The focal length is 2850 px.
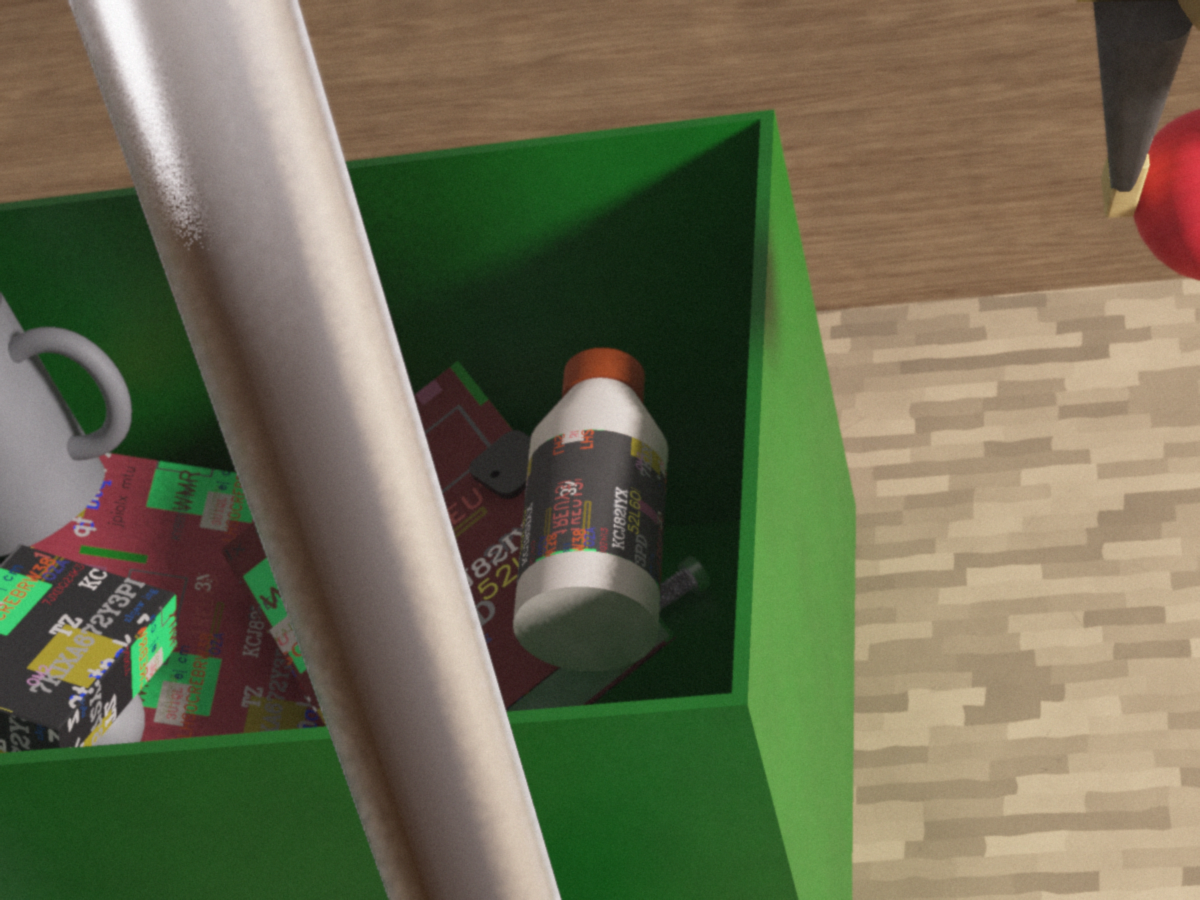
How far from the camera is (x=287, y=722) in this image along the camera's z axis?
1.13 metres

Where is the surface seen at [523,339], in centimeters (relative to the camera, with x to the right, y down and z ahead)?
(-3.2, -4.6, 118.5)

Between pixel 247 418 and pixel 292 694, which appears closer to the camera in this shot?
pixel 247 418

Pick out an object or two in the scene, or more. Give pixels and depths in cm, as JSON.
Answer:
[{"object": "mug", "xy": [48, 432], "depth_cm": 114.7}]

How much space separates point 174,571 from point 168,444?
3.42 inches

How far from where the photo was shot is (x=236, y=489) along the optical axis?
121.3 cm

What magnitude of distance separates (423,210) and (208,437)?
0.547 feet

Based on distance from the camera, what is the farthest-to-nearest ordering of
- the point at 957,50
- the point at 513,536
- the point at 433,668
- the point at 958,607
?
the point at 957,50
the point at 958,607
the point at 513,536
the point at 433,668

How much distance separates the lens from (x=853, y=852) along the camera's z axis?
111.3 centimetres

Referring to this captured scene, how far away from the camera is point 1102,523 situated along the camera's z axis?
1210mm

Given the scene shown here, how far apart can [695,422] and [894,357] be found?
0.461ft

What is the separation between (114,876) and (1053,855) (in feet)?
1.18

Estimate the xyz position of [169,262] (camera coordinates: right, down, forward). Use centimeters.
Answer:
(-8.9, -3.9, 59.1)

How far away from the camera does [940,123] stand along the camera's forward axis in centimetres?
241.8

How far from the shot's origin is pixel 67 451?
1.16 metres

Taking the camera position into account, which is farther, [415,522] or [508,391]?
[508,391]

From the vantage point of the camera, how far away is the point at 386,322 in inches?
24.38

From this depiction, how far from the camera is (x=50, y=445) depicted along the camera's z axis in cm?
114.8
